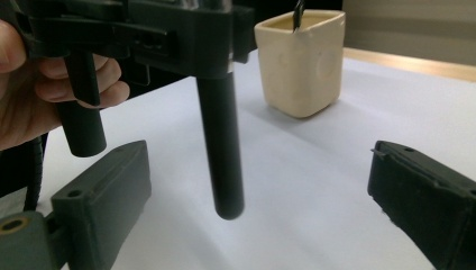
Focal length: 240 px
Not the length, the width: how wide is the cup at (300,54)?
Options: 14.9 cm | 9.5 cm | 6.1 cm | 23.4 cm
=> 9.5 cm
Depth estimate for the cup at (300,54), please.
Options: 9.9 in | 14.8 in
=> 9.9 in
